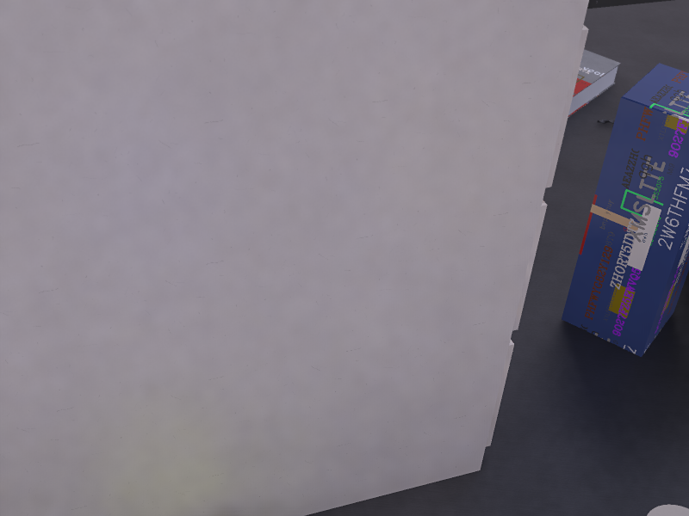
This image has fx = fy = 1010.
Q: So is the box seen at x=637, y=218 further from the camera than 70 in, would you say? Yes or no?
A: no
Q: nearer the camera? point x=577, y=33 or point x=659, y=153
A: point x=577, y=33
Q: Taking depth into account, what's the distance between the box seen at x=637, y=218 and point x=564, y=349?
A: 4.7 in
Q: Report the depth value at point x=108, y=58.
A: 15.8 in
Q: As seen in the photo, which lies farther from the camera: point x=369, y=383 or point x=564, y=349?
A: point x=564, y=349
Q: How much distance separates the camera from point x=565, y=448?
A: 27.2 in
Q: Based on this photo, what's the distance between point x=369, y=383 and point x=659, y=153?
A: 10.4 in
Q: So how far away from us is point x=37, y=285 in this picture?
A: 17.9 in
